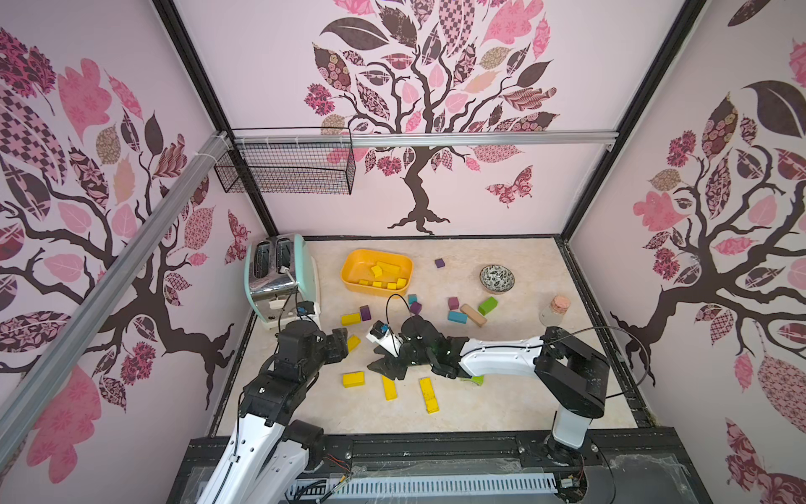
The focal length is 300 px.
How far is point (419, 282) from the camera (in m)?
1.098
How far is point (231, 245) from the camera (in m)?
0.968
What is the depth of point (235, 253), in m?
0.995
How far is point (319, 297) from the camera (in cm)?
104.5
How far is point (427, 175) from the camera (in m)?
1.076
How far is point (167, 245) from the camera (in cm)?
71.4
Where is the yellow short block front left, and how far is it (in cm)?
(354, 379), 85.5 cm
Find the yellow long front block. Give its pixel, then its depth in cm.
(426, 383), 85.9 cm
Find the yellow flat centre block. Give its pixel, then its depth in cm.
(388, 269), 111.6 cm
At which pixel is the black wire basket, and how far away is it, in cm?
(285, 169), 123.6 cm
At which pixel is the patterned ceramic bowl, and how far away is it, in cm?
(495, 278), 108.9 cm
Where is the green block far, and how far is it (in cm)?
(490, 305), 102.6 cm
